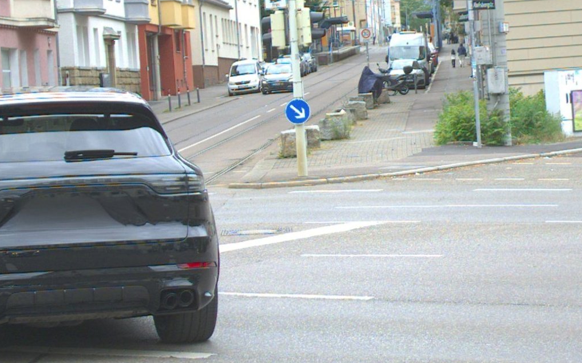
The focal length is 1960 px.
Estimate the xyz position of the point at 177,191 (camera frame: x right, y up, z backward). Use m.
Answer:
(-0.65, -0.06, -11.24)

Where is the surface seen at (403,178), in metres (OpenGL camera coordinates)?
(1.74, 0.05, -30.48)

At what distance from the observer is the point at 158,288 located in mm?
11226

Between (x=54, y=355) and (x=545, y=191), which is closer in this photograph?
(x=54, y=355)

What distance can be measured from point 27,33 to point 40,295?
58789 millimetres

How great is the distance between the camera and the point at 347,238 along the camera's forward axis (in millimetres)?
20245

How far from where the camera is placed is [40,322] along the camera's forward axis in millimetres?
11202

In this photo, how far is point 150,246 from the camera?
11111 mm

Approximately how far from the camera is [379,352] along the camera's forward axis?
39.2ft

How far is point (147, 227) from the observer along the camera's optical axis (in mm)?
11142

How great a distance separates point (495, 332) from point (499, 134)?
27.3m

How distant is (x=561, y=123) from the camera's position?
136 ft

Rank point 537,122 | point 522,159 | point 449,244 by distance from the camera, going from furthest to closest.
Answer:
point 537,122, point 522,159, point 449,244

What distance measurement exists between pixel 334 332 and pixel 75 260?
250cm

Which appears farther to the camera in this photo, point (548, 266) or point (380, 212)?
point (380, 212)

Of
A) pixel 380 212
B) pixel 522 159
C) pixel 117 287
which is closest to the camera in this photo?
pixel 117 287

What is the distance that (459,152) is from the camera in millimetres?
35957

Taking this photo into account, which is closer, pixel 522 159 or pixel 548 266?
pixel 548 266

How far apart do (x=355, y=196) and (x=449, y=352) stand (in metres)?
15.1

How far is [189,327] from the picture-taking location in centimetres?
1232

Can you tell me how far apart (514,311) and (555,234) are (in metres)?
6.16

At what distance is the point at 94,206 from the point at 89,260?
1.02ft

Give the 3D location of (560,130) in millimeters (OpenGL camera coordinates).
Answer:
(5705, 1086, -41398)
